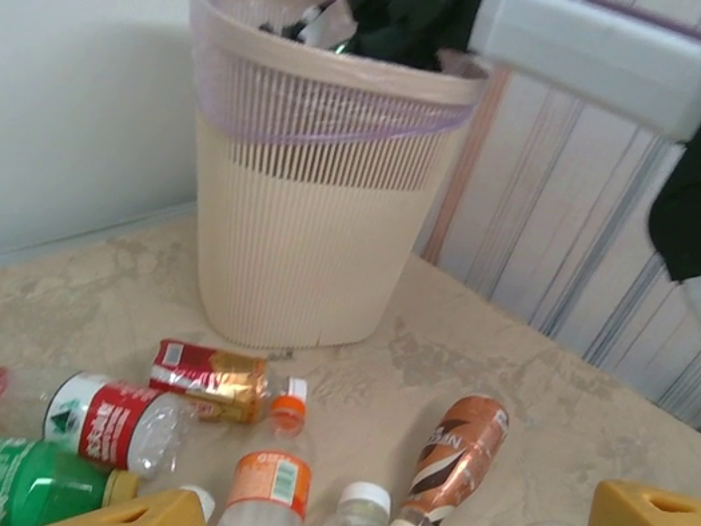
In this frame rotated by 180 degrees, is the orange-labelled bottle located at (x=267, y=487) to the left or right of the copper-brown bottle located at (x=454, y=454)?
right
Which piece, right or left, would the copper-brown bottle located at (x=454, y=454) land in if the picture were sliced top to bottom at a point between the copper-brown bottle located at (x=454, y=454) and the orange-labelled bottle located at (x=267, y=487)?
right
